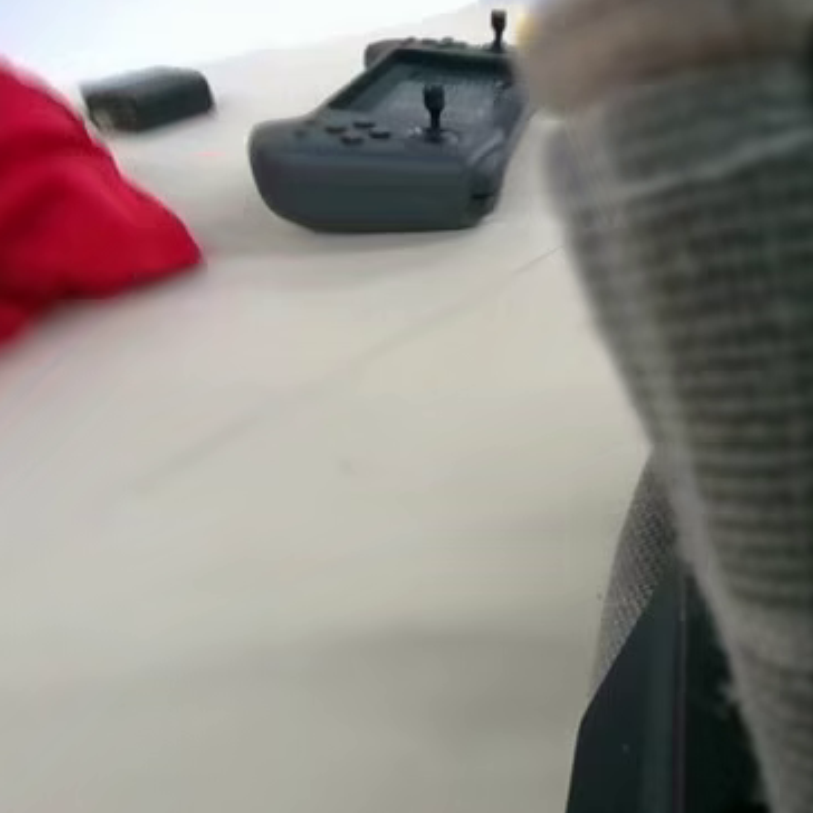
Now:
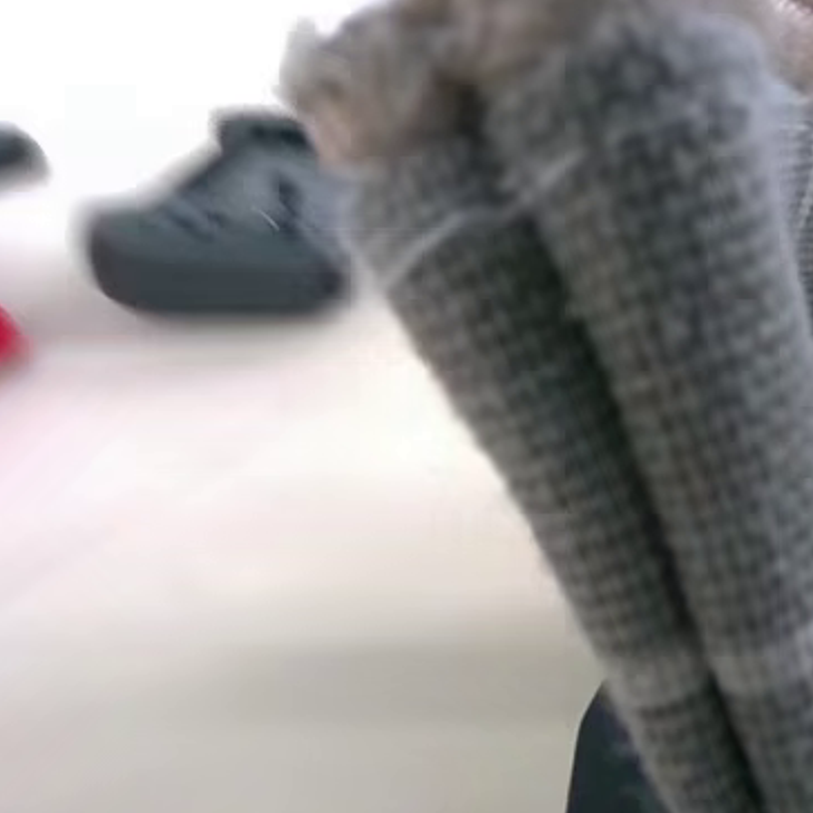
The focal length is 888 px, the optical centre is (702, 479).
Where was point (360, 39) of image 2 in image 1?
moved
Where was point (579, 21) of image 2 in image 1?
moved
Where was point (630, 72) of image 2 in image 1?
moved
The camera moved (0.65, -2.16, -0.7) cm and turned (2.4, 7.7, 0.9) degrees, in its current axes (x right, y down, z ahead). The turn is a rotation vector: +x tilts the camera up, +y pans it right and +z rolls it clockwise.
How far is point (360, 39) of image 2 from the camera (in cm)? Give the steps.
Same point in image 1: it moved, so can't triangulate
Depth by eye ≈ 4.9 cm
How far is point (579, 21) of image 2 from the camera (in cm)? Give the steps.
Same point in image 1: it moved, so can't triangulate
Depth by eye ≈ 4.6 cm
